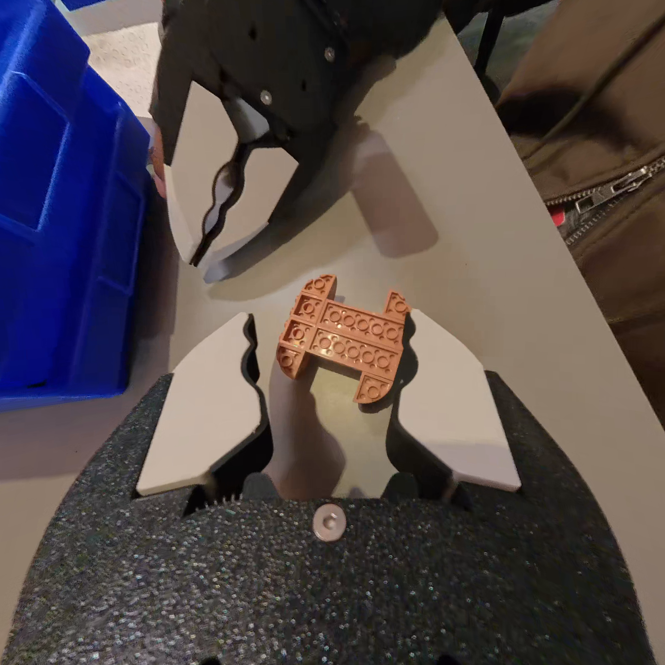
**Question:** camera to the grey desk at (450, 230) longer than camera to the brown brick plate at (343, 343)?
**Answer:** yes

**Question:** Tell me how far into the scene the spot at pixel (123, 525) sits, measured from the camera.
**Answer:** 5.3cm

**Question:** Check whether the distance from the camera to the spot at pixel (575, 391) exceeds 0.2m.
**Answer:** no

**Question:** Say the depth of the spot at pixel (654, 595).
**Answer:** 11.9cm

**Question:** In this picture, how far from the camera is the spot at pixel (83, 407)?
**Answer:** 18.1cm

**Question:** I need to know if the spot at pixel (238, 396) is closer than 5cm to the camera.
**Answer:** no

